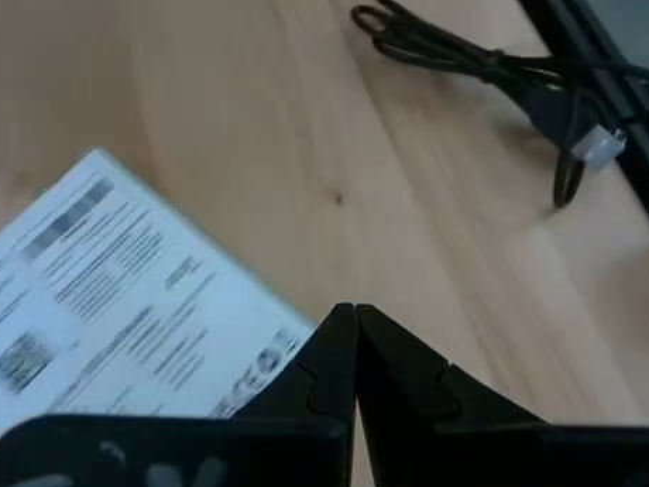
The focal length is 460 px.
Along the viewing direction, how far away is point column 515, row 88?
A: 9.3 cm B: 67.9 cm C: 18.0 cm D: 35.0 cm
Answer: C: 18.0 cm
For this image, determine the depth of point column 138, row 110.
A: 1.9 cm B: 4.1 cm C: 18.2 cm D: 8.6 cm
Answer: C: 18.2 cm
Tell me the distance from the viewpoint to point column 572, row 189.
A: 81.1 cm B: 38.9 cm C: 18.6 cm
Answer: C: 18.6 cm
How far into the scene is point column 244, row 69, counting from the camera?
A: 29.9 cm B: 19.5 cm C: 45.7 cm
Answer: B: 19.5 cm
